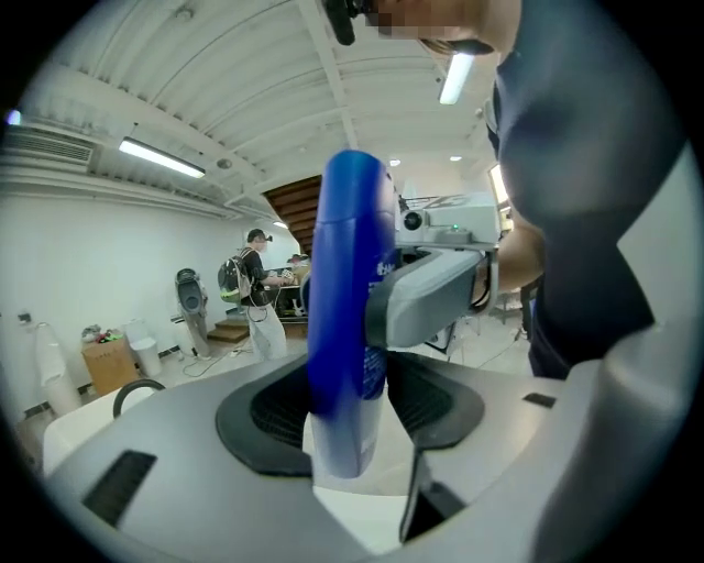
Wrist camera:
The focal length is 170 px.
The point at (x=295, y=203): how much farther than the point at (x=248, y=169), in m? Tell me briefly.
About 1.10 metres further away.
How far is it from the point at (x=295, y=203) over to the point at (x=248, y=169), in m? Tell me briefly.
~1.19 metres
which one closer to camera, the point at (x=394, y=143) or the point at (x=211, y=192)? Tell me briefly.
Should be the point at (x=394, y=143).
